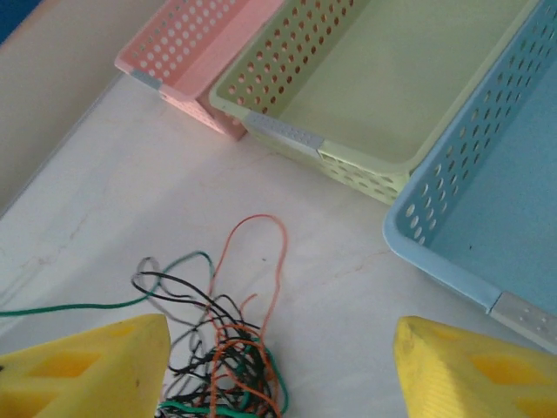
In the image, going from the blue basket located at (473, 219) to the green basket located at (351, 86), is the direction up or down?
Up.

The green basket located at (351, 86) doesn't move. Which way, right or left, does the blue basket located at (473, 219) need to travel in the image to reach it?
Left.

